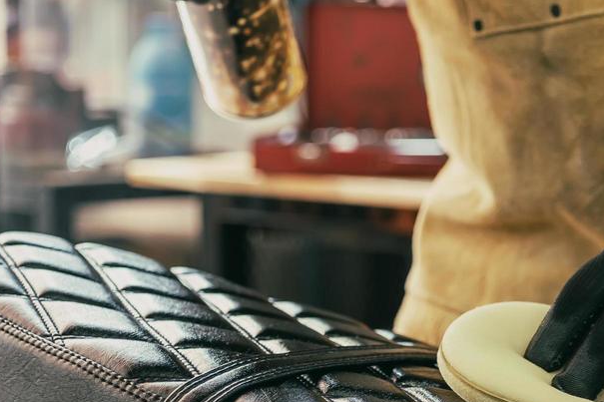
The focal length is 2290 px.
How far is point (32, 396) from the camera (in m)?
1.185
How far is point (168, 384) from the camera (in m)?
1.158
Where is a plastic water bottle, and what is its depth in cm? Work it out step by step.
Location: (160, 91)
Endpoints: (159, 154), (162, 16)
Size in pixels = sqrt((162 - 159)**2 + (154 - 16)**2) = 138 px
Physical size ~ 22.3 cm
Depth = focal length * physical size / size in pixels = 2290 * 22.3 / 138 = 370.1 cm
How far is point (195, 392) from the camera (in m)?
1.146
